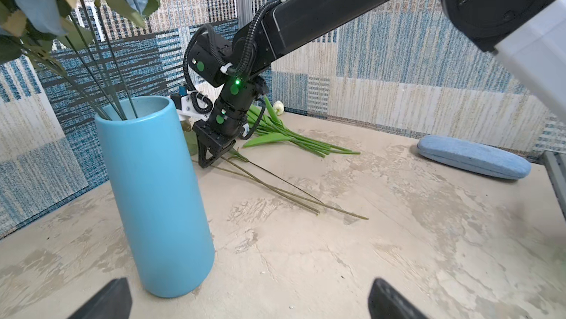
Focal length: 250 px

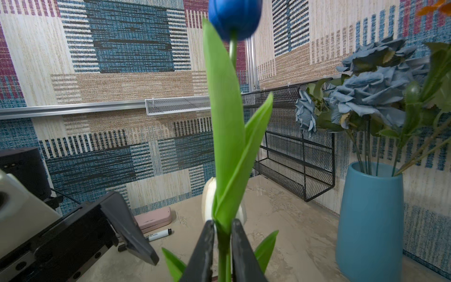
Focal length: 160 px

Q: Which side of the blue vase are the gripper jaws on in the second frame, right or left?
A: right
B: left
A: B
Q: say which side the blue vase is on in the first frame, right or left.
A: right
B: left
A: B
